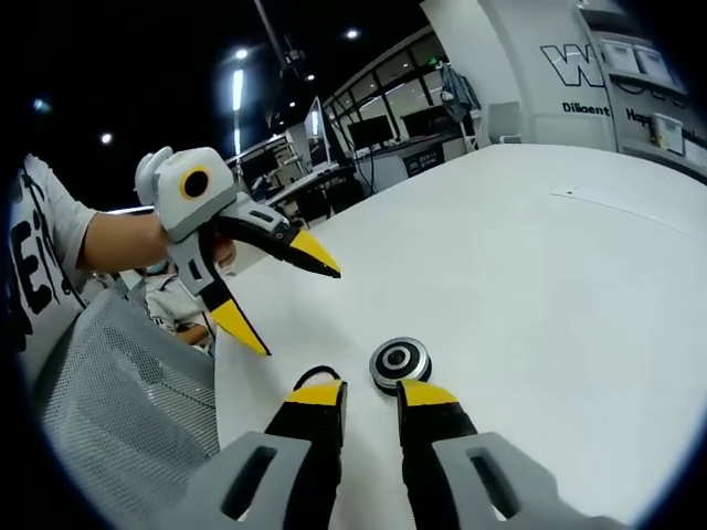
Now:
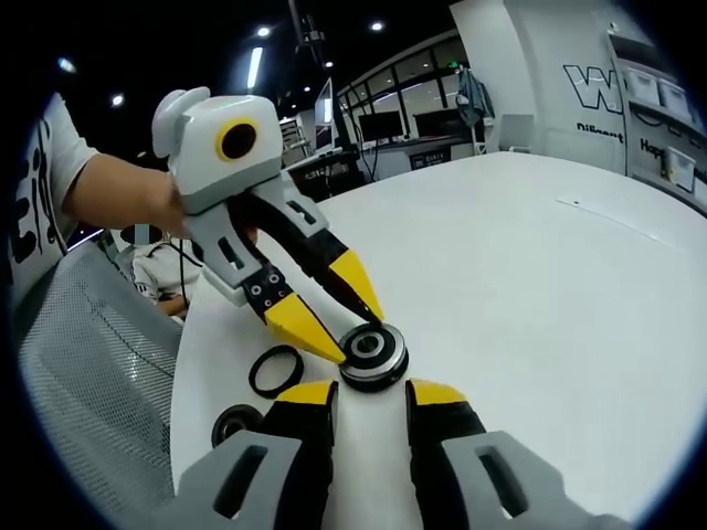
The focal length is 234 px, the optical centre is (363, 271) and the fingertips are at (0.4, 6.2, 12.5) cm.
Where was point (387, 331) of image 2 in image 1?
[411, 344]
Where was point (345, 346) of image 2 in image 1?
[377, 360]
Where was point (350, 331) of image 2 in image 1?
[380, 347]
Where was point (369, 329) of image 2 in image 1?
[396, 344]
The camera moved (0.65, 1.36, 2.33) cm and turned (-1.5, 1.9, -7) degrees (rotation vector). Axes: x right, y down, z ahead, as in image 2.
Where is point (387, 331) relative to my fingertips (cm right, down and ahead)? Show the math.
Same point in image 1: (411, 344)
Lens distortion: too large to triangulate
Estimated depth ≈ 13.4 cm
Right of the camera ≈ 1.4 cm
Down from the camera ≈ 3.6 cm
Offset = (right, down, depth) - fingertips = (1.4, 3.6, 13.4) - (0.4, 6.2, 12.5) = (1.0, -2.6, 0.9) cm
If I closed now, would that point be between the fingertips? no
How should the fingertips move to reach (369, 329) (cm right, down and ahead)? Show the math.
Same point in image 1: (396, 344)
Lens distortion: too large to triangulate
Estimated depth ≈ 13.8 cm
Right of the camera = (x - centre x) · depth / focal length = (369 - 363) · 13.8 / 234 = 0.4 cm
Down from the camera = (y - centre y) · depth / focal length = (329 - 271) · 13.8 / 234 = 3.4 cm
Offset = (right, down, depth) - fingertips = (0.4, 3.4, 13.8) - (0.4, 6.2, 12.5) = (0.0, -2.8, 1.3) cm
If I closed now, would that point be between the fingertips? no
